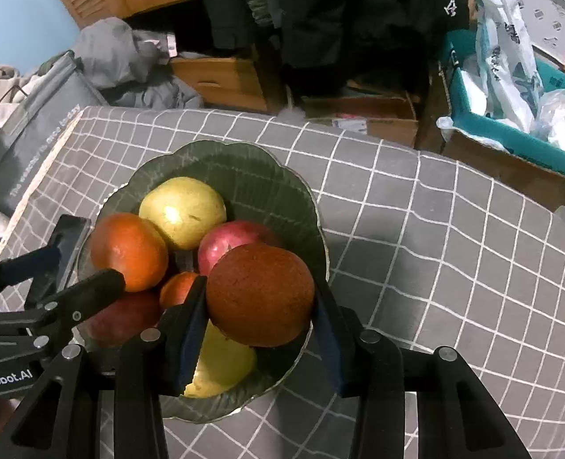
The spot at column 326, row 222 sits 23.6 cm from the camera.
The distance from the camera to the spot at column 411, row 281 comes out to 18.5 cm.
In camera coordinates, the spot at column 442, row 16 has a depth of 29.0 cm.
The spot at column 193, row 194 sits 21.7 cm from the camera.
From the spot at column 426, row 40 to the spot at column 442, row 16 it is 5.8 cm.
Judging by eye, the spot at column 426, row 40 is 33.8 cm from the camera.
